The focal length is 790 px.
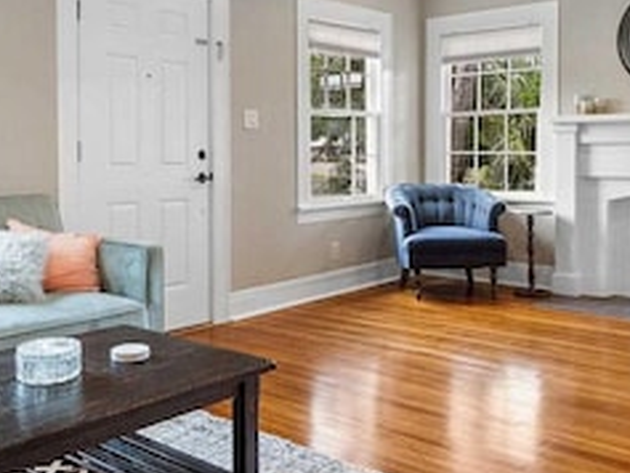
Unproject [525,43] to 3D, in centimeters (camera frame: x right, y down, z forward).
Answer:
(159, -148, 588)

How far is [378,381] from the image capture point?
3684 mm

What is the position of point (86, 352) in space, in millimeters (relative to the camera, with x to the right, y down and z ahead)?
(-691, 340, 2408)

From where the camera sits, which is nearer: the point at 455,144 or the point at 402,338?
the point at 402,338

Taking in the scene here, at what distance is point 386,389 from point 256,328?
1.36 metres

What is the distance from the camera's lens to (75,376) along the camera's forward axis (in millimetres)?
2141

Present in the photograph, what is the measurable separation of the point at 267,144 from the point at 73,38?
1.58 metres

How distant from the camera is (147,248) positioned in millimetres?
3326

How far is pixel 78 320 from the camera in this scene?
9.98ft

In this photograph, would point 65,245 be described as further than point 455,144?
No

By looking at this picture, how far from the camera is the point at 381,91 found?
6.09 meters

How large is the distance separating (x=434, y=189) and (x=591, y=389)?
2641mm

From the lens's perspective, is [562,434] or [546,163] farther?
[546,163]

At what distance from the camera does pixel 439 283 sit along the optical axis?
6.12m

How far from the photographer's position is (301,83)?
17.4ft

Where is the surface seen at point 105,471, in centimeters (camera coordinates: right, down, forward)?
(-60, 66, 232)

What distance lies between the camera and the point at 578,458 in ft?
9.25

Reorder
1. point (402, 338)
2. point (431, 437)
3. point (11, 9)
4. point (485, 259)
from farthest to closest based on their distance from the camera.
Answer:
point (485, 259), point (402, 338), point (11, 9), point (431, 437)

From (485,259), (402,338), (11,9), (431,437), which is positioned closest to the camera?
(431,437)

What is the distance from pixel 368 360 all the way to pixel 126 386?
2.12 meters

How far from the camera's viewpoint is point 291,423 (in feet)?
10.3

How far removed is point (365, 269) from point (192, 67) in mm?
2202

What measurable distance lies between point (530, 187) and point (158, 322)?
3645 mm
